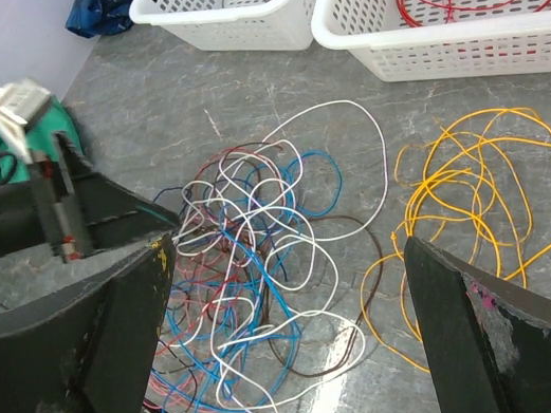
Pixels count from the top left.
How far back from the lens is the spot at pixel (328, 296)?
Answer:
373 mm.
By how much does the camera's distance to the spot at pixel (170, 73) exceed its distance to the spot at pixel (193, 209)?
Answer:
130 mm.
Depth estimate for the spot at pixel (439, 157), please.
Answer:
373 mm.
How much distance lies between the spot at pixel (214, 252) and the spot at pixel (328, 296), point to point?
Answer:
140 mm.
Estimate depth: the spot at pixel (414, 132).
Answer:
395 mm.
